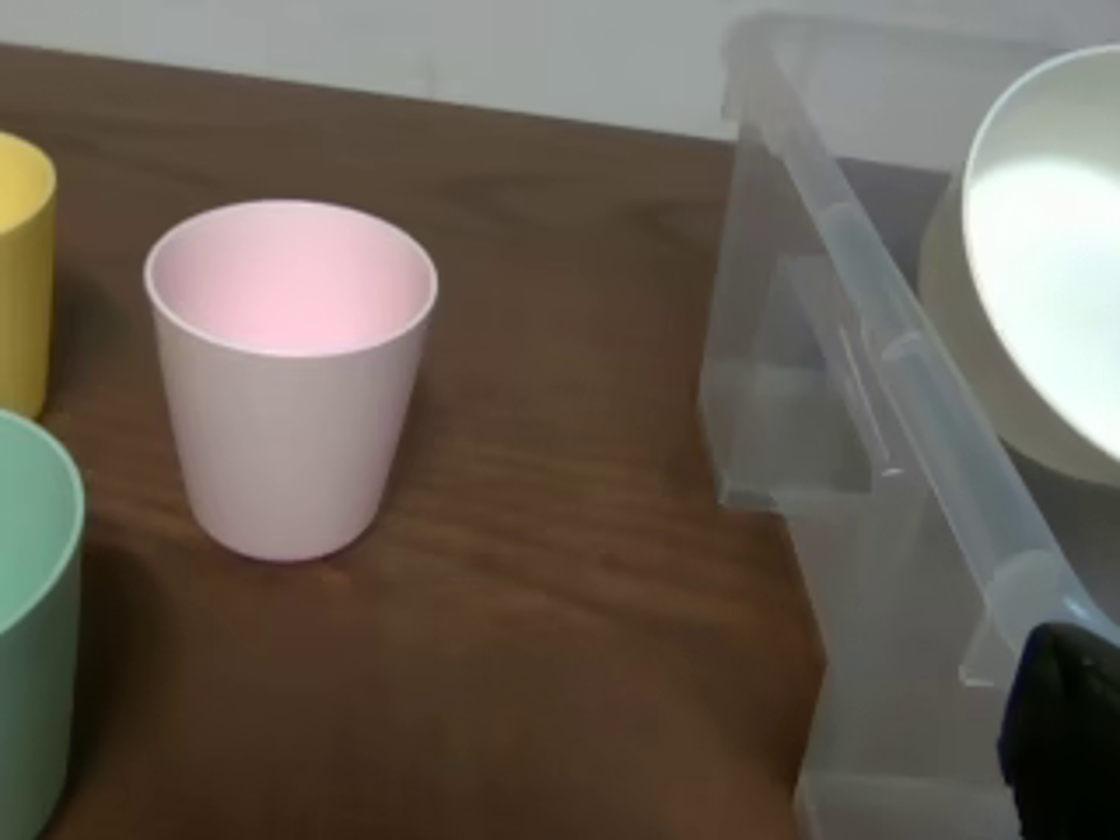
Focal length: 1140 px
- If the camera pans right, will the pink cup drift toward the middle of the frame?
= no
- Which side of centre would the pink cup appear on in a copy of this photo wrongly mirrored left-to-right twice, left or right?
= left
